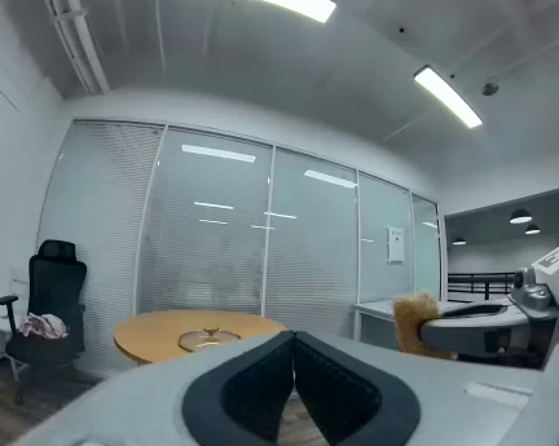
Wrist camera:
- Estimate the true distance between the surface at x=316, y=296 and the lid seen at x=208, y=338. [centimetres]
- I'd say 127.4cm.
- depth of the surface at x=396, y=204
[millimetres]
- The depth is 2565mm.
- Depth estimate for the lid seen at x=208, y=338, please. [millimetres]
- It's 858mm away.
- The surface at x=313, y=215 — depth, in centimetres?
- About 206.7cm from the camera.
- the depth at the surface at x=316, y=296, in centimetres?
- The depth is 188.2cm.
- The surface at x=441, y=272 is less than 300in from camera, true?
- yes
